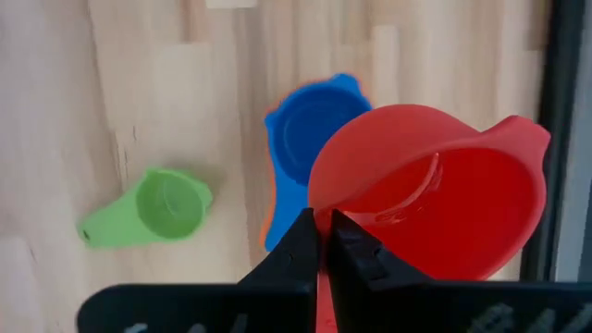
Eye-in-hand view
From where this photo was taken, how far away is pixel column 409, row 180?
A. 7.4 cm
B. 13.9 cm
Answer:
B.
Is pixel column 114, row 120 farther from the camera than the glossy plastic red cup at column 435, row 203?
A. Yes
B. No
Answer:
A.
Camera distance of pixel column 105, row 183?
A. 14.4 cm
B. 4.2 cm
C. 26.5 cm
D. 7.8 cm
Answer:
C.
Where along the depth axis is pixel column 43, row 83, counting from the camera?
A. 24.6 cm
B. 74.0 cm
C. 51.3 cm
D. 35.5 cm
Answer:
A.
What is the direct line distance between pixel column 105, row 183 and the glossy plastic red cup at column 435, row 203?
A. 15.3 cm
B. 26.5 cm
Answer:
B.
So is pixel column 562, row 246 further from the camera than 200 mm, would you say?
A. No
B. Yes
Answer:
B.
